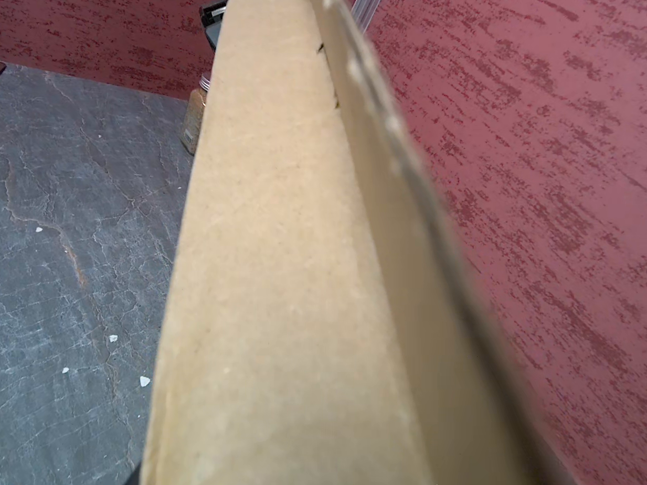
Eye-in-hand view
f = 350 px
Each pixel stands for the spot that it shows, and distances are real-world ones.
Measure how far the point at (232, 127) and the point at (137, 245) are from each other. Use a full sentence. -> Between the point at (232, 127) and the point at (137, 245), the distance is 0.335 m.
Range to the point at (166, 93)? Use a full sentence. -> The estimated depth of the point at (166, 93) from the camera is 0.693 m.
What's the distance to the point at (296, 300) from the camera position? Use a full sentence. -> The point at (296, 300) is at a depth of 0.081 m.
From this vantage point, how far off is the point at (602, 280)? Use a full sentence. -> In this image, the depth of the point at (602, 280) is roughly 0.482 m.
